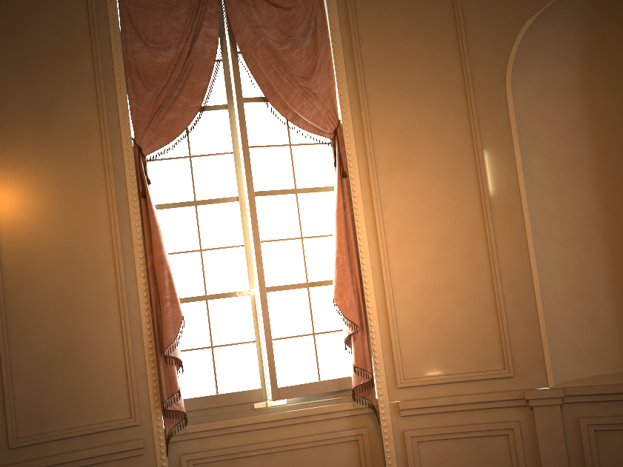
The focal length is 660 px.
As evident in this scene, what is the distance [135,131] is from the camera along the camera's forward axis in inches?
161

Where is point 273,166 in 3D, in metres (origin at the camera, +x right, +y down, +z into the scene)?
(-0.25, -0.43, 4.32)

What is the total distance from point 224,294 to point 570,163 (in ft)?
7.74

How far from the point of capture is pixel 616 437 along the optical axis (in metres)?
3.59

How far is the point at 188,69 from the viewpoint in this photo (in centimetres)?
419

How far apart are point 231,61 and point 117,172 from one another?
104cm

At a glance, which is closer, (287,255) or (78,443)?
(78,443)

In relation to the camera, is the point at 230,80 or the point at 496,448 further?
the point at 230,80

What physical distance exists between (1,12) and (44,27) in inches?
9.1

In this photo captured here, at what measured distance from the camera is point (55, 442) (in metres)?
3.63

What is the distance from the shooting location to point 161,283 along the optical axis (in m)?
3.84

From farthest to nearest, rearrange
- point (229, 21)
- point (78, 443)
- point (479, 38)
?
point (229, 21), point (479, 38), point (78, 443)

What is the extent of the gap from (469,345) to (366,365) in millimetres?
634

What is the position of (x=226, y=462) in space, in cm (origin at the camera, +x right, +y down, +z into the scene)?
(-54, 146, 412)

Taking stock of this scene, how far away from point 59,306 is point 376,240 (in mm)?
1917

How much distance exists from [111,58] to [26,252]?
4.25ft

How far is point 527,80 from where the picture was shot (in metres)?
4.13

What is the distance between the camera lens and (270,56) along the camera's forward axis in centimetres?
427

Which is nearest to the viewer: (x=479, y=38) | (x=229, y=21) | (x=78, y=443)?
(x=78, y=443)

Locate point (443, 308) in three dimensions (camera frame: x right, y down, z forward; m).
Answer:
(0.81, 0.46, 3.99)

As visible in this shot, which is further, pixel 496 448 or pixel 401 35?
pixel 401 35

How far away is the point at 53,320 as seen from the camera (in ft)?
12.3

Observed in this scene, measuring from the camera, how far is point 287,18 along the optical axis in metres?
4.29
